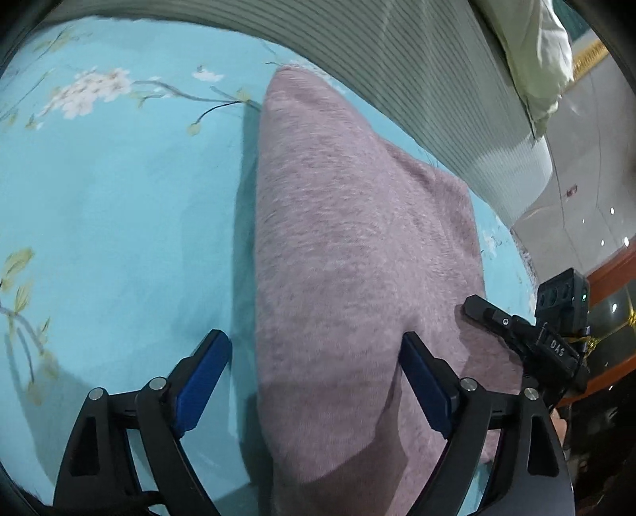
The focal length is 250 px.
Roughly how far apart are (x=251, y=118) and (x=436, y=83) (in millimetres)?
270

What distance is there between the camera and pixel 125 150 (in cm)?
10.0

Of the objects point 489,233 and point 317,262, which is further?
point 489,233

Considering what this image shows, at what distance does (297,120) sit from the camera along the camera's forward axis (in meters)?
0.128

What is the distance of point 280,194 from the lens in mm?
115

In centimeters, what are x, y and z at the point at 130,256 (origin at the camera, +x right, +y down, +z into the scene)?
(-8.5, -0.5, 9.0)

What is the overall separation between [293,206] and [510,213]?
79.1cm

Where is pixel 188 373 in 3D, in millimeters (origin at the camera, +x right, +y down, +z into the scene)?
(-45, 39, 74)

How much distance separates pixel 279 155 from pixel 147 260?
0.086 metres

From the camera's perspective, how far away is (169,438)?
4.6 cm

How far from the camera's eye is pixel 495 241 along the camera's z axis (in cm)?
41.7

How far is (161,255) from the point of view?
100 millimetres

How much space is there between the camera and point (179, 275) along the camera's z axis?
0.103 metres

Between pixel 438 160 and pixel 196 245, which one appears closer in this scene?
pixel 196 245

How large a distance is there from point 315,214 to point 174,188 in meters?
0.079

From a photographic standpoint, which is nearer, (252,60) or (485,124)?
(252,60)

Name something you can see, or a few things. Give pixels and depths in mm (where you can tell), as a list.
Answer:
- fuzzy mauve garment (358, 238)
- turquoise floral sheet (119, 199): 94 mm
- pale pillow (537, 52)
- wooden glass-front cabinet (612, 286)

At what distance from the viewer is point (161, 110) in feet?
0.387
